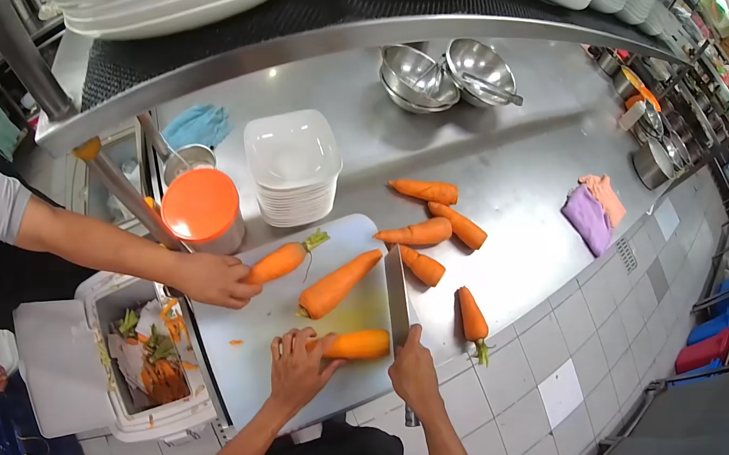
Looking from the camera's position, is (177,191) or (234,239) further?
(234,239)

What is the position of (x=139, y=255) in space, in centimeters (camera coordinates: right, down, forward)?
(-34.5, 4.1, 42.6)

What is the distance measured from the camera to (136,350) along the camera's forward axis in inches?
30.15

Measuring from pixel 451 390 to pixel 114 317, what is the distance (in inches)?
55.50

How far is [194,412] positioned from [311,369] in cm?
40.6

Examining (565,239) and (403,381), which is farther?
(565,239)

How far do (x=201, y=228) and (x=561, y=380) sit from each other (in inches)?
72.27

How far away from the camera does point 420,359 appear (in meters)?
0.476

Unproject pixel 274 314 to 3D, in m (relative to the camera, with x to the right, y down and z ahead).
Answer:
(-0.162, 0.159, 0.579)

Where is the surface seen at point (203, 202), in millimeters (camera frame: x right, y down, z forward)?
(-273, -46, 521)

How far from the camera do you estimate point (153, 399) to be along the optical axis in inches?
29.52

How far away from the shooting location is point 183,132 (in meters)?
0.726

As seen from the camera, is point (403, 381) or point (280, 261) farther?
point (280, 261)

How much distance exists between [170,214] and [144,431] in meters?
0.591

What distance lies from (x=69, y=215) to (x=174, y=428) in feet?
1.899

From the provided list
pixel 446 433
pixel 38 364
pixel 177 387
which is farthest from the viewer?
pixel 177 387

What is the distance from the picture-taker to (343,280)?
57.1 cm

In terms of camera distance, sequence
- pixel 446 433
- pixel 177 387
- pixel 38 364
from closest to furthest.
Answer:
pixel 446 433 < pixel 38 364 < pixel 177 387

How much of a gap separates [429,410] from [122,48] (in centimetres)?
57.2

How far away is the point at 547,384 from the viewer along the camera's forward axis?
1.405 metres

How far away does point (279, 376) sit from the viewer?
48.9 cm

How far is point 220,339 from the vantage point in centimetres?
54.4

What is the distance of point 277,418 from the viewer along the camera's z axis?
435 mm
